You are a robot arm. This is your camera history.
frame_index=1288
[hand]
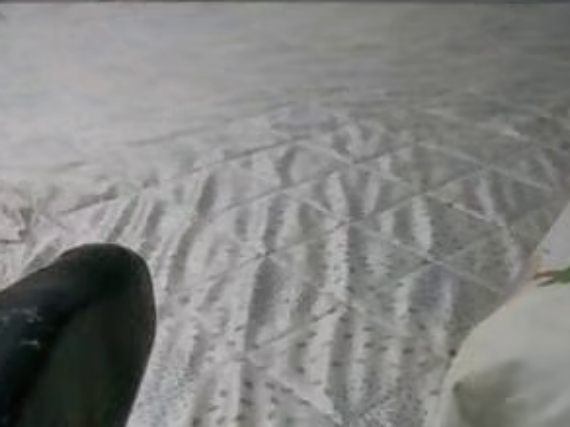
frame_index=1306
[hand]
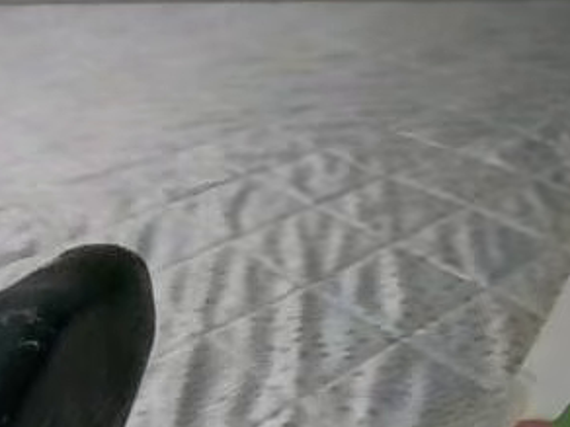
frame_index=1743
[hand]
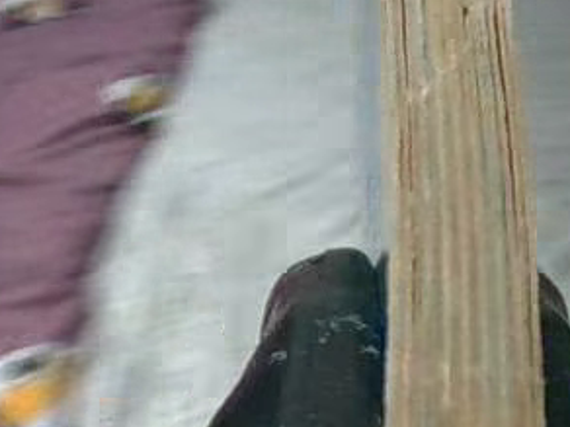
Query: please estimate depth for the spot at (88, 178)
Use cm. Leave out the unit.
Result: 78.5
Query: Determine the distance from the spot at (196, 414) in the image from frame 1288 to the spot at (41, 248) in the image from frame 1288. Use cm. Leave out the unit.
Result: 26.7
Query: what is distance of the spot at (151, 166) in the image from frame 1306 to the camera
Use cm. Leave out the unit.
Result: 79.8
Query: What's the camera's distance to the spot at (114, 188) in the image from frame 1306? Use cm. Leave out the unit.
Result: 76.0
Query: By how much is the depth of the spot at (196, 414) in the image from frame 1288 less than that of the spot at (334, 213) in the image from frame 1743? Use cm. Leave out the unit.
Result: 26.8
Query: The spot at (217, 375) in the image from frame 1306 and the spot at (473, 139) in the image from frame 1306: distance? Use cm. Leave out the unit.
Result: 42.4
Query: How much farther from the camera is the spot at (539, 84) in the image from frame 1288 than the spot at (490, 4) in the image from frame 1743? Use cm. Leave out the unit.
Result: 92.4
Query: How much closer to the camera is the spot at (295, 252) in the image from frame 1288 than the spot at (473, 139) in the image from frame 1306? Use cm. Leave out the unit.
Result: 15.0
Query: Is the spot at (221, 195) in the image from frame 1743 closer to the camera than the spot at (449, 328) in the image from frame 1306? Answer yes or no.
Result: no
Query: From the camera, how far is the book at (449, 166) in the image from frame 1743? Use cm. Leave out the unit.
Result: 6.9
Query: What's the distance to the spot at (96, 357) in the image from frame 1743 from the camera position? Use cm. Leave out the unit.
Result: 61.0
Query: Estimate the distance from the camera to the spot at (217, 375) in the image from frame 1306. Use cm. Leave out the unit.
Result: 51.7
